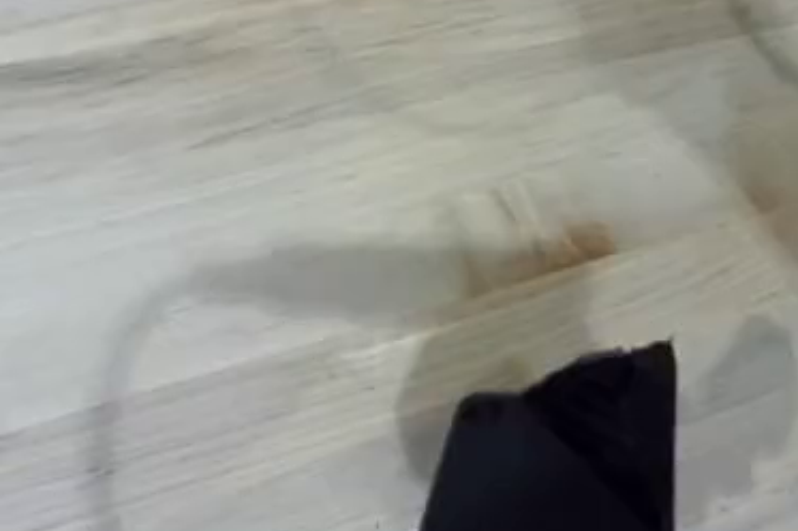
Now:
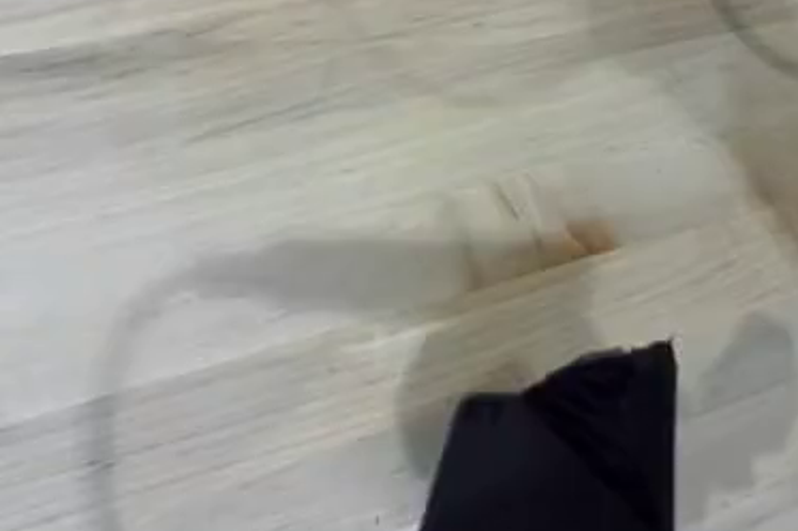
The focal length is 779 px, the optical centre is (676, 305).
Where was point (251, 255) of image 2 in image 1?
[251, 262]
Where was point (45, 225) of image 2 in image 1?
[47, 233]
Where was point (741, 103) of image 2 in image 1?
[739, 108]
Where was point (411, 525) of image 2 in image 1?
[411, 529]
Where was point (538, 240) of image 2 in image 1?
[536, 246]
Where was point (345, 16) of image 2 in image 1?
[345, 23]
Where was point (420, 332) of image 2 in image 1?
[419, 338]
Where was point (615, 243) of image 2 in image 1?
[613, 247]
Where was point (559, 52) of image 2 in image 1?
[558, 58]
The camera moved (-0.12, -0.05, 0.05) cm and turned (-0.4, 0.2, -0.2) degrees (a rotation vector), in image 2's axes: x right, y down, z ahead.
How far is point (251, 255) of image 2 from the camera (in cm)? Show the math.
Same point in image 1: (251, 262)
Lens distortion: small
With the camera's turn undone = (251, 262) rotated by (0.4, -0.2, 0.2) degrees = (247, 255)
Parallax in x = 247 - 251 = -4 px, too small to triangulate
Depth by eye ~ 32.8 cm
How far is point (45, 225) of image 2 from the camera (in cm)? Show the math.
Same point in image 1: (47, 233)
Lens distortion: small
With the camera's turn undone = (47, 233) rotated by (0.4, -0.2, 0.2) degrees = (42, 225)
Parallax in x = 42 - 45 = -3 px, too small to triangulate
Depth by eye ~ 30.5 cm
